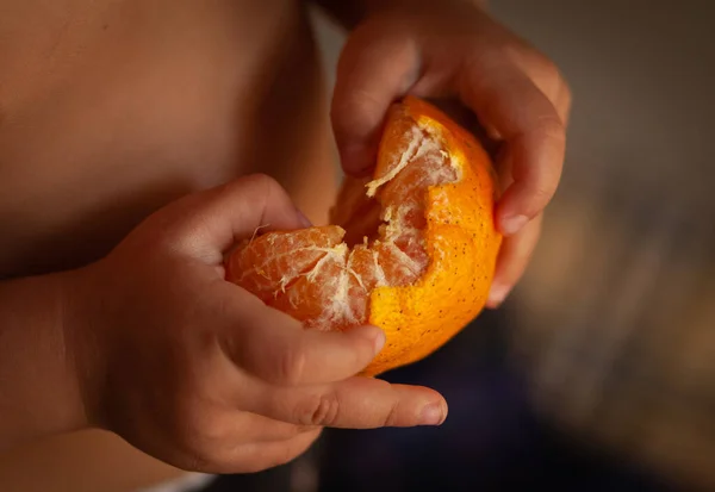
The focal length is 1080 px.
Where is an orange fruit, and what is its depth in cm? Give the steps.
Pixel: (391, 242)
Edge pixels: (298, 318), (489, 161)
Size in the image = √((489 - 298)² + (318 - 161)²) = 247 px
True size ≈ 5.1 cm
Depth = focal length · true size / size in the image = 1080 · 5.1 / 247 = 22.3 cm
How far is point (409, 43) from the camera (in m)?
0.265
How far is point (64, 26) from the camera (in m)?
0.229
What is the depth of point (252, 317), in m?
0.206
